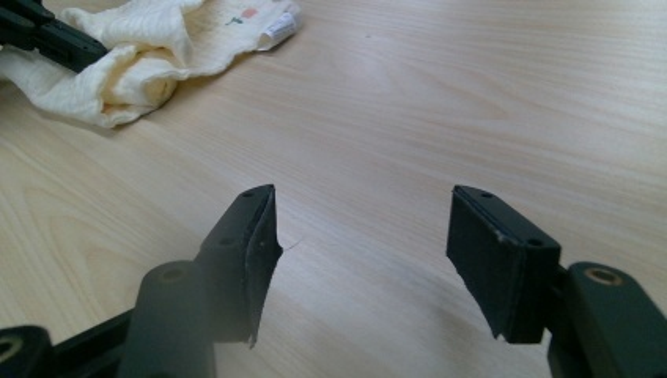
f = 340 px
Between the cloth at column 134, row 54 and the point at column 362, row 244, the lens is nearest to the point at column 362, row 244.
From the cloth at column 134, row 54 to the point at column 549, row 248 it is 280mm.
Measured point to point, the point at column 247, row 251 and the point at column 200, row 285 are 11mm apart.
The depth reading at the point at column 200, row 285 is 62mm.
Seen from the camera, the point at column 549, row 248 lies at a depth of 67mm.
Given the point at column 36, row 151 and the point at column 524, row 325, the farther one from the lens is the point at column 36, row 151.
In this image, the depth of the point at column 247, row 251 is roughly 69mm.
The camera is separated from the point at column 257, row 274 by 75mm.
